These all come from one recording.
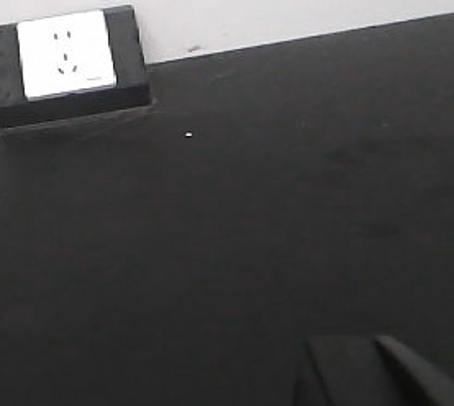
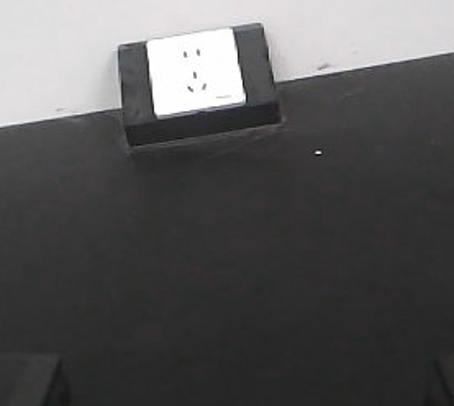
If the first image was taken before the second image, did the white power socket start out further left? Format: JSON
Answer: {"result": "yes"}
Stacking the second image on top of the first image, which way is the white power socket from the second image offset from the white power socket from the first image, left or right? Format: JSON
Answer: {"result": "right"}
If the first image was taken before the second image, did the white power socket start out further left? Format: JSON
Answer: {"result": "yes"}
